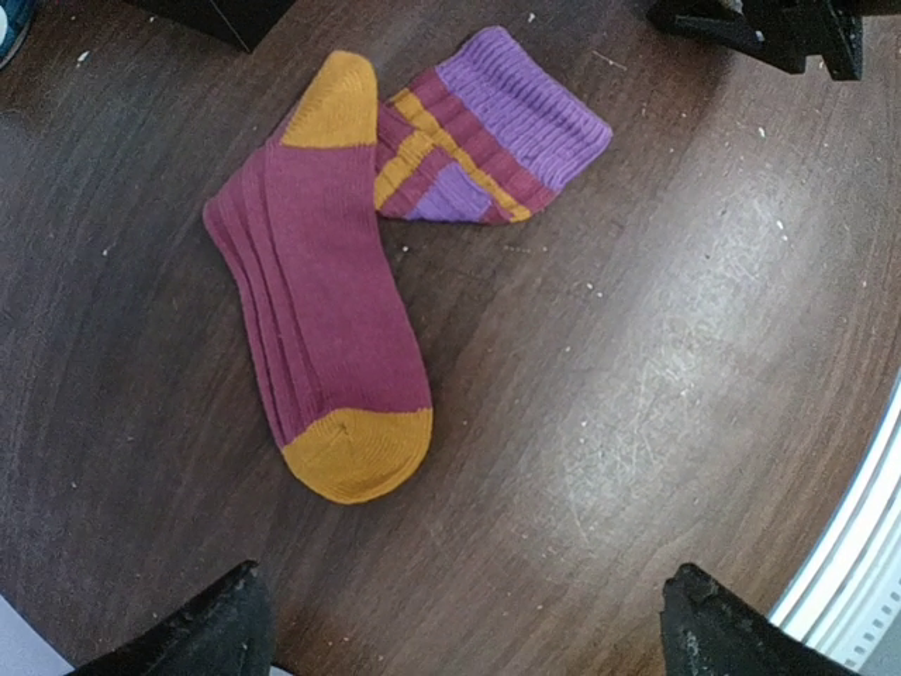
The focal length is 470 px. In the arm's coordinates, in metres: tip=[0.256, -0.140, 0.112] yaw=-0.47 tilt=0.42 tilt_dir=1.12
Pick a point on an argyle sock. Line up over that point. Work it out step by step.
Argyle sock: pixel (342, 383)
Spot straight below the gripper: (470, 476)
Error right in the image ~ -0.053 m
Error up in the image ~ 0.039 m
Image right, in the arm's axes = (cos(yaw), sin(yaw)) = (cos(-0.47), sin(-0.47)) = (0.892, -0.453)
Image up, in the arm's axes = (-sin(yaw), cos(yaw)) = (0.453, 0.892)
Move = error right * image right + error up * image up = -0.053 * (0.892, -0.453) + 0.039 * (0.453, 0.892) = (-0.030, 0.059) m
New position = tip + move = (0.256, -0.140) + (-0.030, 0.059) = (0.226, -0.081) m
Length of the move = sqrt((-0.030)**2 + 0.059**2) = 0.066 m
Lined up before moving (within 0.02 m)? 0.066 >= 0.02, so no
